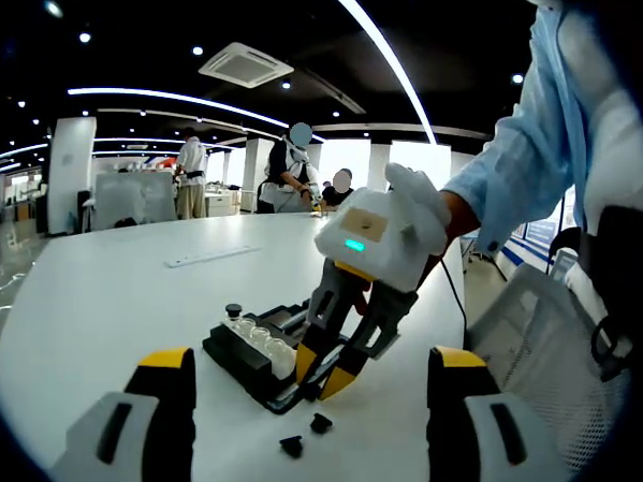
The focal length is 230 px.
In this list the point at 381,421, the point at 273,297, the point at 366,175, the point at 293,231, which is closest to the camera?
the point at 381,421

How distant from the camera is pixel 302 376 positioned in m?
0.193

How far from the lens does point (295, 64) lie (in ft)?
7.957

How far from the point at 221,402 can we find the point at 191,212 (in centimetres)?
305.4

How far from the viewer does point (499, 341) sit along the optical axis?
0.217 m

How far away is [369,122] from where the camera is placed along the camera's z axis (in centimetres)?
445.0

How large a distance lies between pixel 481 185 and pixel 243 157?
6364 millimetres

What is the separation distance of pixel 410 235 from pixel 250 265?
47.6 cm

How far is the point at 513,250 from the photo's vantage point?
9.223 feet

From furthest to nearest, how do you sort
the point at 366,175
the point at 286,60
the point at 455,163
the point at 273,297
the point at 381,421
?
the point at 366,175 → the point at 455,163 → the point at 286,60 → the point at 273,297 → the point at 381,421

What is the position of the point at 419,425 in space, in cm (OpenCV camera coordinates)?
(9.8, 18.1, 15.1)

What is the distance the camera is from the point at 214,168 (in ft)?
18.242

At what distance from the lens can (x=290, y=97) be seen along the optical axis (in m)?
3.759

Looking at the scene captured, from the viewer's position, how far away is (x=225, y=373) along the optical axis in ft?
0.668

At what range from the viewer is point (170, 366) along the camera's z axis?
0.068 meters

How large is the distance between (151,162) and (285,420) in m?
7.274

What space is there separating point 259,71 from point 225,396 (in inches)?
124.24

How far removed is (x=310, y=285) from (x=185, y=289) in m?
0.257

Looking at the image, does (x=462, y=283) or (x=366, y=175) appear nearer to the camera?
(x=462, y=283)

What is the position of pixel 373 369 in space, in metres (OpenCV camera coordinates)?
(0.063, 0.155, 0.237)

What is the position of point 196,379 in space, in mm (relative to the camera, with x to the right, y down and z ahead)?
(-135, 149, 183)

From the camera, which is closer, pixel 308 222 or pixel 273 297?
pixel 273 297
